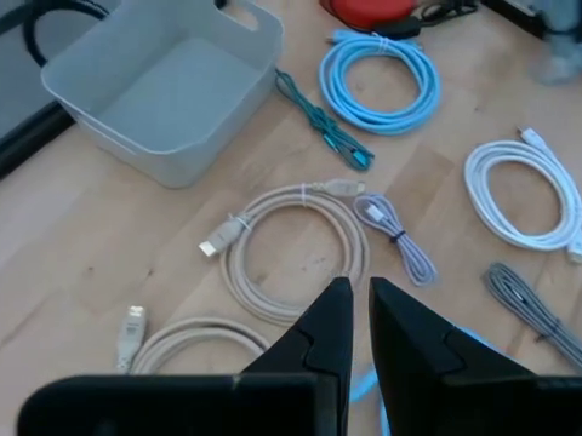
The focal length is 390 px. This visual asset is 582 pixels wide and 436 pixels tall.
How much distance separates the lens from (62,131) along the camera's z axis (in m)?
0.414

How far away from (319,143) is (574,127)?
35.0cm

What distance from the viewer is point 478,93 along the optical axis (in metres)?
0.497

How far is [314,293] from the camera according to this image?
14.77 inches

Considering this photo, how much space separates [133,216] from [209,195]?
73mm

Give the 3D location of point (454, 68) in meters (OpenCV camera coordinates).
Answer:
(0.218, -0.201, 0.510)

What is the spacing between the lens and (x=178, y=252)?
0.379 m

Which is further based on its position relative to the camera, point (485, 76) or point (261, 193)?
point (485, 76)

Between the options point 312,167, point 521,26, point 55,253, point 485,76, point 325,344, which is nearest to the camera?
point 325,344

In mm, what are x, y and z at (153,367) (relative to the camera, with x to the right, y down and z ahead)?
(-115, 126, 337)

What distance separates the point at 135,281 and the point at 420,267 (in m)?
0.269

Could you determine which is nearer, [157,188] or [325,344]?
[325,344]

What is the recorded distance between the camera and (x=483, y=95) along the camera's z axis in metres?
0.498

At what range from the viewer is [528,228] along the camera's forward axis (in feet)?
1.396

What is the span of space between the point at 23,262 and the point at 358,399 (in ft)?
1.049

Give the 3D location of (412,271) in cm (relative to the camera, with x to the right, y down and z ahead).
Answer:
(12.3, 5.5, 38.7)

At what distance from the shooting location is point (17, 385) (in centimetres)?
32.6

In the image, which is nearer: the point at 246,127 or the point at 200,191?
the point at 200,191

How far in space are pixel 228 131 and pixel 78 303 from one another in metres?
0.208

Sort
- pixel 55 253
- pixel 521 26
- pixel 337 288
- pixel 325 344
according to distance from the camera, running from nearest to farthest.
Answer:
1. pixel 325 344
2. pixel 337 288
3. pixel 55 253
4. pixel 521 26

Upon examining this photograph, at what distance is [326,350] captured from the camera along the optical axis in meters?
0.065

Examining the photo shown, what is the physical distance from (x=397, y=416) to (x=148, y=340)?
0.310m

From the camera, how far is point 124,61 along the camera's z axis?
1.337 feet
